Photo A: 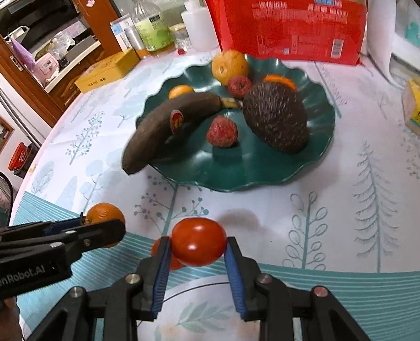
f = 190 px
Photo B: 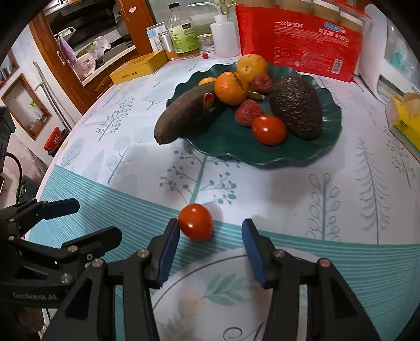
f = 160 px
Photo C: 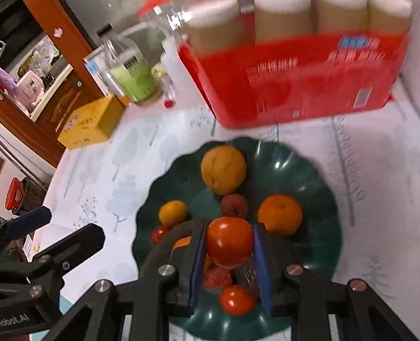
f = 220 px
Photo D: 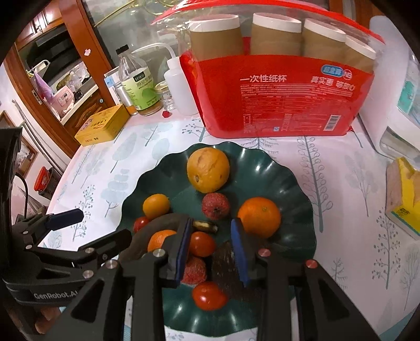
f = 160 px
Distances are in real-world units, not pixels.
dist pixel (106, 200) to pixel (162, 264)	23.9 cm
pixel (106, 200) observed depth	24.6 cm
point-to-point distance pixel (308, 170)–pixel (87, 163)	47.9 cm
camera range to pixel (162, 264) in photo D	7.3 cm
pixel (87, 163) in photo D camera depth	32.7 cm
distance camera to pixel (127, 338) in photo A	3.9 cm
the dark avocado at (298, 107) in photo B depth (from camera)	12.7 cm
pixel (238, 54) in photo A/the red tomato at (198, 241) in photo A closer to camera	the red tomato at (198, 241) in photo A
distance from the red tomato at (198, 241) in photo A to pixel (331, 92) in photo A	27.2 cm
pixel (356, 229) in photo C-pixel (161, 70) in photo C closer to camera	pixel (356, 229) in photo C
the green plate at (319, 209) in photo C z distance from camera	19.8 cm
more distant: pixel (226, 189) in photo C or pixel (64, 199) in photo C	pixel (64, 199) in photo C
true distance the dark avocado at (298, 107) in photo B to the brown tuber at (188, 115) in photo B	11.0 cm
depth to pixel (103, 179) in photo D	27.6 cm
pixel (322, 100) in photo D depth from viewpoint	15.6 cm
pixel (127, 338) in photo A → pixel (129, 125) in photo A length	28.5 cm
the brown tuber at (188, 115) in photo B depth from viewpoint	15.0 cm
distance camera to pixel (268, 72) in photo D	13.7 cm
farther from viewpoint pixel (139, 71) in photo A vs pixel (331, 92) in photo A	pixel (139, 71) in photo A
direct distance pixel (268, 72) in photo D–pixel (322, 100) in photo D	8.9 cm
